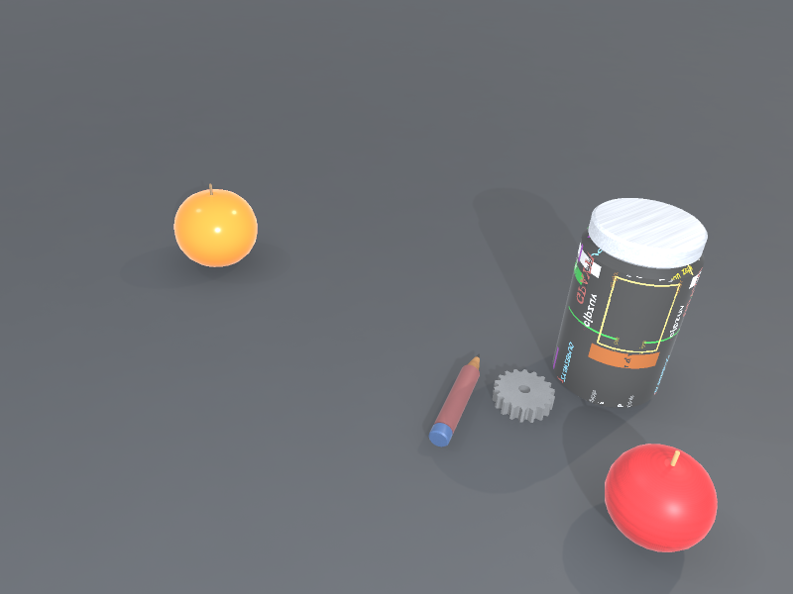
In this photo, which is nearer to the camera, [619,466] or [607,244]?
[619,466]

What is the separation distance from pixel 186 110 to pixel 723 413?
830 millimetres

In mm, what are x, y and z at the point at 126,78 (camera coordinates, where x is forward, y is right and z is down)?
(1085, -455, -368)

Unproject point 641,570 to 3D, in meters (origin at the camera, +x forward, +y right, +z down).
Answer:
(0.373, 0.142, 0.159)

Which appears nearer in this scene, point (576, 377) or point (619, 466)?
point (619, 466)

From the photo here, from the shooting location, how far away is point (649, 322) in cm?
42.9

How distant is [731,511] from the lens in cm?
41.0

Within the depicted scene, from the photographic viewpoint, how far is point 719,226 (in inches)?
28.68

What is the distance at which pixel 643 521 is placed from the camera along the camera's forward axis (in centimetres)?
35.8

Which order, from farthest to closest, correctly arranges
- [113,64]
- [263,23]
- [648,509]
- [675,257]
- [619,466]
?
[263,23], [113,64], [675,257], [619,466], [648,509]

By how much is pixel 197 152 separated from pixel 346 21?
0.809 m

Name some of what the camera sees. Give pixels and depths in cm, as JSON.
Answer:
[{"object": "gear", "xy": [523, 395], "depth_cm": 47.2}]

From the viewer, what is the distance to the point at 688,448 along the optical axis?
452 mm

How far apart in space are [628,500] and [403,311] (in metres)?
0.264

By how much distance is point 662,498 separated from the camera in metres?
0.354

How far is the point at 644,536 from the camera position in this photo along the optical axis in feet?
1.186

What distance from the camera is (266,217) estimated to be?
70.6 centimetres

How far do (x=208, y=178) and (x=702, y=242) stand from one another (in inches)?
22.47
